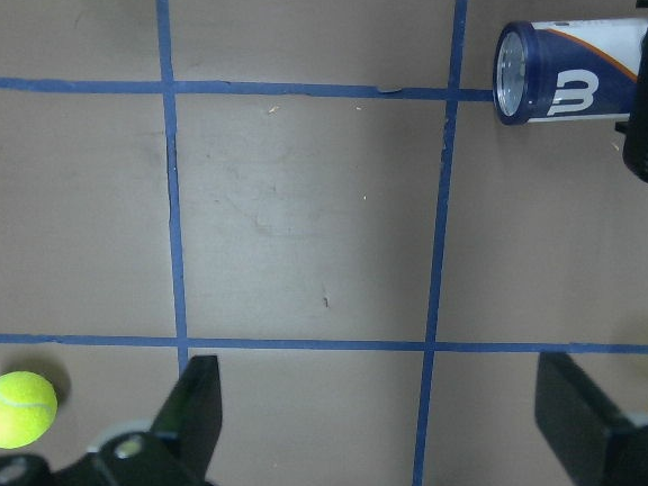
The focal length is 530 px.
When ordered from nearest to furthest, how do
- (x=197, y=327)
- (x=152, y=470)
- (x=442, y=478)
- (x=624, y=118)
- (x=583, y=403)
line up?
(x=152, y=470)
(x=583, y=403)
(x=624, y=118)
(x=197, y=327)
(x=442, y=478)

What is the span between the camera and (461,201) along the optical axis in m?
0.471

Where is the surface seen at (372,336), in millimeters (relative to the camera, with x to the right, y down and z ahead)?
(48, 91, 512)

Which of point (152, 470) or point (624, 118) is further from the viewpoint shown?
point (624, 118)

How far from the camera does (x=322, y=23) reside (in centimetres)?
42.7

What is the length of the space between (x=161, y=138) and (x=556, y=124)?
13.48 inches

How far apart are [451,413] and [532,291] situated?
15.1cm

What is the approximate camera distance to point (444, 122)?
450mm

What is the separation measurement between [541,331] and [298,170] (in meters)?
0.283

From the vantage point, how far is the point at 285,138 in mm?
455

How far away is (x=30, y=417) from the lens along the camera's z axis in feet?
1.565

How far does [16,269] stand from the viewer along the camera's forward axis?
49.4 centimetres

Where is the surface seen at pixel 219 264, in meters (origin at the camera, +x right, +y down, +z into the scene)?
(-0.096, 0.020, 0.491)

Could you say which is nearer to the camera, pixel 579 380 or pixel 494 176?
pixel 579 380

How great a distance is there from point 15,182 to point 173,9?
0.207 meters

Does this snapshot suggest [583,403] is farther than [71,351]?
No

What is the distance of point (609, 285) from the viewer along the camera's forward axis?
494mm

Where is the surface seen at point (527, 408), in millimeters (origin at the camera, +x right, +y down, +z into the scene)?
(208, 170, 536)

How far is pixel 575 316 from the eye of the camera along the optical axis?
1.655 feet

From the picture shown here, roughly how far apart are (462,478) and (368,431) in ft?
0.392

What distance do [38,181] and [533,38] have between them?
1.388 ft

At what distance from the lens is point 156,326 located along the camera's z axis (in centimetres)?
51.1

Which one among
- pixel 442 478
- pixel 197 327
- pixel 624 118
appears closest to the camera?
pixel 624 118
